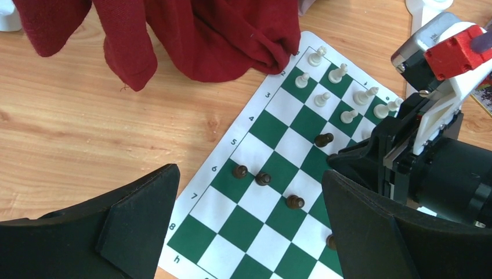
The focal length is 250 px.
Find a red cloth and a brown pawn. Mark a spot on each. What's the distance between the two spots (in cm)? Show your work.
Red cloth: at (223, 37), depth ~ 29.5 cm
Brown pawn: at (323, 139), depth ~ 29.5 cm
Offset across the image ~ 16.9 cm
Depth offset = 29.5 - 29.5 = 0.0 cm
Total distance = sqrt(offset across the image**2 + depth offset**2) = sqrt(16.9**2 + 0.0**2) = 16.9 cm
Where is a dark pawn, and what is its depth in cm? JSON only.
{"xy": [239, 171], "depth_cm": 26.1}
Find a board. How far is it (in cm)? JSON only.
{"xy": [238, 236], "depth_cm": 27.0}
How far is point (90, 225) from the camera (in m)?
0.070
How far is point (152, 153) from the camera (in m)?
0.271
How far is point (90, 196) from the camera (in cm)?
25.2
